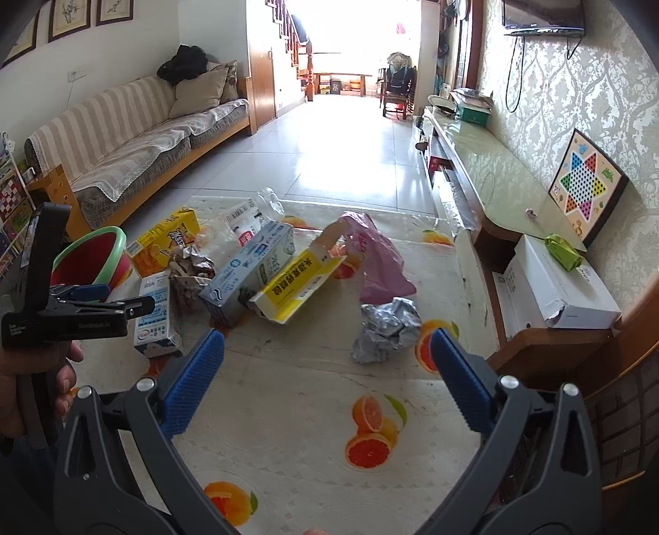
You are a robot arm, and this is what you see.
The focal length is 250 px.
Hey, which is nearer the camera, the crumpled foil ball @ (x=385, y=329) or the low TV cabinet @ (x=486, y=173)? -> crumpled foil ball
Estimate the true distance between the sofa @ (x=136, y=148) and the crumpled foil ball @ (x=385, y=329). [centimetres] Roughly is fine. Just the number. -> 157
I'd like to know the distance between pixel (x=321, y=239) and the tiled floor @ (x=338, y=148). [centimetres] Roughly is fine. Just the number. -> 173
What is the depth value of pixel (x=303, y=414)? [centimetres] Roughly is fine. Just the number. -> 21
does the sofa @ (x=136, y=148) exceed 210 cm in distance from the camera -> nope
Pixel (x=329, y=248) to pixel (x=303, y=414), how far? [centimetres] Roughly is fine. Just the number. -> 21
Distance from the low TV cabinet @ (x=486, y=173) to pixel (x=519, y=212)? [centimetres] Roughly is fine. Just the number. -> 23
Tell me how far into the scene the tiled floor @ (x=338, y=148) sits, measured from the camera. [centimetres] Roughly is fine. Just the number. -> 184
